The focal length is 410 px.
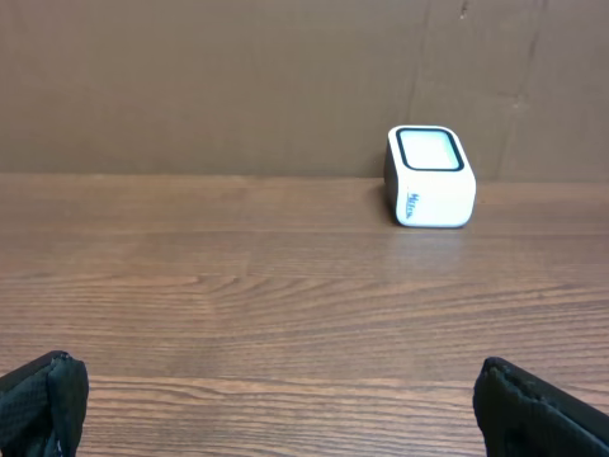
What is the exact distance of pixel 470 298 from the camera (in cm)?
39.5

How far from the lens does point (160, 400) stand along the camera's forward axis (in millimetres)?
279

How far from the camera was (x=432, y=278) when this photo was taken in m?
0.420

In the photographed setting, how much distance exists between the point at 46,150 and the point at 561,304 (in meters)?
0.724

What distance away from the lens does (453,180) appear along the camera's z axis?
48.5 centimetres

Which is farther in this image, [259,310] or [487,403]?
[259,310]

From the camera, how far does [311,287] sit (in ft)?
1.303

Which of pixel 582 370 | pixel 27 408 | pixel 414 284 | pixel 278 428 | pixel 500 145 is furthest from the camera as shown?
pixel 500 145

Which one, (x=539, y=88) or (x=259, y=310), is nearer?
(x=259, y=310)

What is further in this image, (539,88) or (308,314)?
(539,88)

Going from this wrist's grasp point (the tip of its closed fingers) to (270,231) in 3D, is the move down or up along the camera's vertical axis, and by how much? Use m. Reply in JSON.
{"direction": "up", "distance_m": 0.030}

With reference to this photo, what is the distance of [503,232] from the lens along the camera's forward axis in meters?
0.505

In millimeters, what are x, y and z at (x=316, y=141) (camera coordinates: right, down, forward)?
(17, -130, 623)

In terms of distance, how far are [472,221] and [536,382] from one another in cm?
47.7

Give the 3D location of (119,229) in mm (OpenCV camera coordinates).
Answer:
(-220, 1, 475)

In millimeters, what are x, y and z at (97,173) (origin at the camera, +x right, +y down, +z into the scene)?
(-342, -91, 654)

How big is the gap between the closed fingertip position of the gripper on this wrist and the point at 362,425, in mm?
209

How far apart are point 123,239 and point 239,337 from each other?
0.683 ft

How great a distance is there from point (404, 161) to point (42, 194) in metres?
0.484

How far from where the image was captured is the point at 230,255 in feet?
1.437

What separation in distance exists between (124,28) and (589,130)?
669 millimetres

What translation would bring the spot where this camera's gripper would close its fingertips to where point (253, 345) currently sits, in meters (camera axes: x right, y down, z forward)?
(-0.034, 0.060, 0.234)

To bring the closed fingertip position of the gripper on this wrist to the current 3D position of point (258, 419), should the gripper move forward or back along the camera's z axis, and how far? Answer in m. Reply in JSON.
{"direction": "forward", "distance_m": 0.177}

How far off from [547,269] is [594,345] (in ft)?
0.351

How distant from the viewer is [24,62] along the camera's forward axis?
22.45 inches

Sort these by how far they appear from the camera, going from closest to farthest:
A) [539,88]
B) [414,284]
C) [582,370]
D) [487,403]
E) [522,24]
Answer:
[487,403] < [582,370] < [414,284] < [522,24] < [539,88]

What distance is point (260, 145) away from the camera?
2.055 ft
